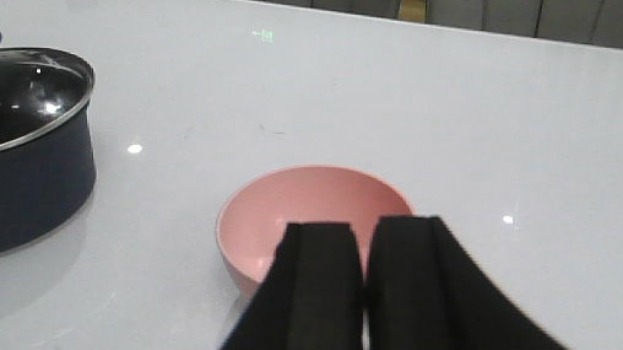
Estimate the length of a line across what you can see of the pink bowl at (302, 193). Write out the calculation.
Actual size ≈ 13.0 cm
Opposite edges: (220, 245), (402, 196)
Size in the image = √((402 − 220)² + (245 − 196)²) = 188 px
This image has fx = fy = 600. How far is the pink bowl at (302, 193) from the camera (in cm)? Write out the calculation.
Distance = focal length × actual size / size in the image = 600 × 13.0 / 188 = 41.5 cm
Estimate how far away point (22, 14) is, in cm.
89.1
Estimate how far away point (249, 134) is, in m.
0.614
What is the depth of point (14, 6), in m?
0.915
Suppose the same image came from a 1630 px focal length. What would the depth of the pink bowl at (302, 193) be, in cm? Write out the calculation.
Distance = focal length × actual size / size in the image = 1630 × 13.0 / 188 = 112.7 cm
